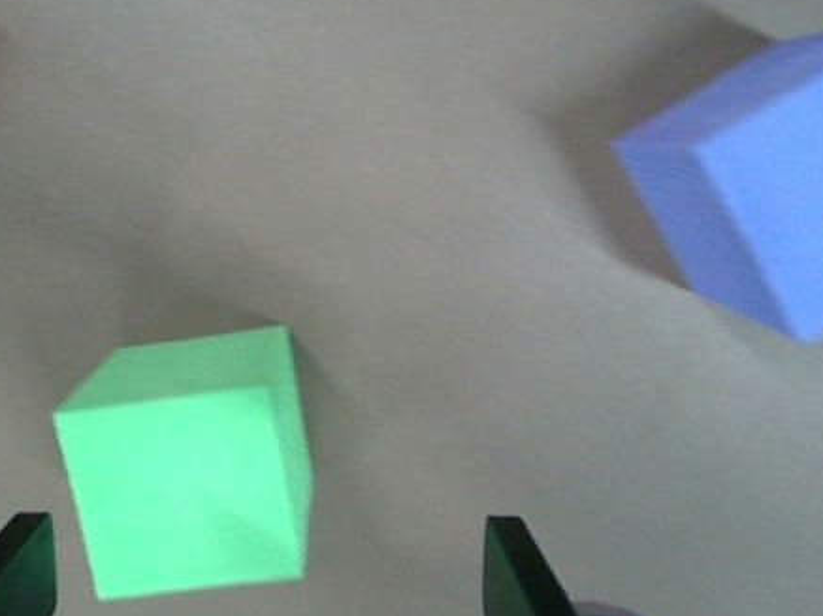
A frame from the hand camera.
which side of the image does the green block located at column 181, row 437 need to move toward to line up with the gripper? right
Should the gripper go up or down in the frame to approach the green block located at column 181, row 437? up
